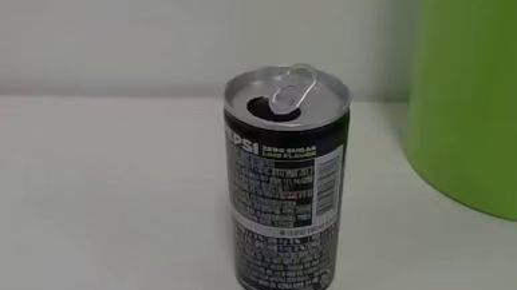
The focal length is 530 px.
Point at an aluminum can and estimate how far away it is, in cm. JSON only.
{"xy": [284, 182], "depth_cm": 21.1}
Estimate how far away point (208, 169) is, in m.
0.351
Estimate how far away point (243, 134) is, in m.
0.205
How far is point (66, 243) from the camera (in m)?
0.286
